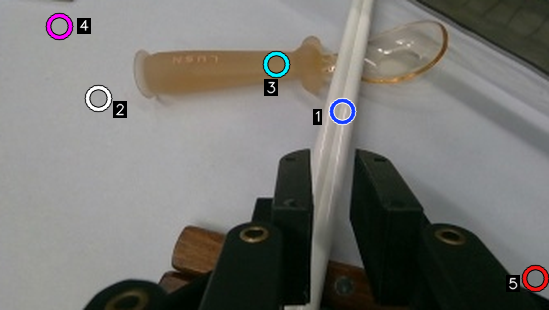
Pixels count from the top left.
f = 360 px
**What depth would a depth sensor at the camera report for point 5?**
The distance between the lens and point 5 is 4.3 inches.

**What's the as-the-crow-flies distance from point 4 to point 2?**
Point 4 and point 2 are 2.3 inches apart.

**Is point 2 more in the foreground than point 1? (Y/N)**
N

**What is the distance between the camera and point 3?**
Seen from the camera, point 3 lies at a depth of 5.9 inches.

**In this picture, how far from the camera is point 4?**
From the viewpoint of this photo, point 4 is 7.7 inches away.

